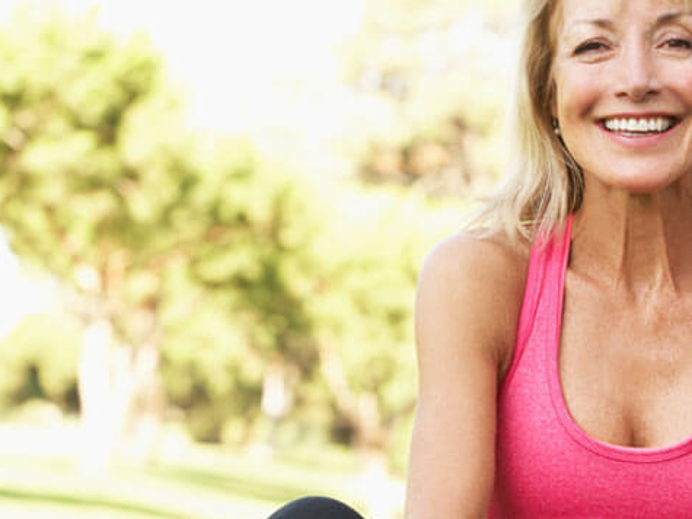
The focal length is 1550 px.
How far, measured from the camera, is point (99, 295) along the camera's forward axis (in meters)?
25.9

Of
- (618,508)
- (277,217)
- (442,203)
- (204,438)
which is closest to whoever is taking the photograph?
(618,508)

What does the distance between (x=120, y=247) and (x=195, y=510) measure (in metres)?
4.30

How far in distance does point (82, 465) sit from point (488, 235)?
27272 millimetres

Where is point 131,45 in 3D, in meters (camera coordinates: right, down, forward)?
(-2.89, -2.88, 20.89)

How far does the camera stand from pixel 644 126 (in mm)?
2244

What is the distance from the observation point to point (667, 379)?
226cm

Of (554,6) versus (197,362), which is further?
(197,362)

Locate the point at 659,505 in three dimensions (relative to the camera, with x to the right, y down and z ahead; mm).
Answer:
(434, 340, 2140)

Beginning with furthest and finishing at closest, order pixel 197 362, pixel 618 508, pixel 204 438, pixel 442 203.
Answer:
pixel 204 438 > pixel 197 362 > pixel 442 203 > pixel 618 508

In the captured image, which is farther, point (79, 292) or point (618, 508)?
point (79, 292)

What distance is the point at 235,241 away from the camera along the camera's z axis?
25.7 metres

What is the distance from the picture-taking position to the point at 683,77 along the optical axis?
221cm

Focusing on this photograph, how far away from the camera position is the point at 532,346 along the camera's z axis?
2.27 m

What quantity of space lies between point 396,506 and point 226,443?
56.7 ft

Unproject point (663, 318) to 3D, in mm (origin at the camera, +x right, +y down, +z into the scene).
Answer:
(478, 89, 2330)

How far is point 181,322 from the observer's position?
36.3 m

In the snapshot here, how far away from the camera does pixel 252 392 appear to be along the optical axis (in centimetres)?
4651

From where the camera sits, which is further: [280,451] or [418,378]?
[280,451]

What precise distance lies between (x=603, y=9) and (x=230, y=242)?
23542mm

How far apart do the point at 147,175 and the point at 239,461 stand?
63.9 ft

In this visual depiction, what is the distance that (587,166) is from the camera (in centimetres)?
230

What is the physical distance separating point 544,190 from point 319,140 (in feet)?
106
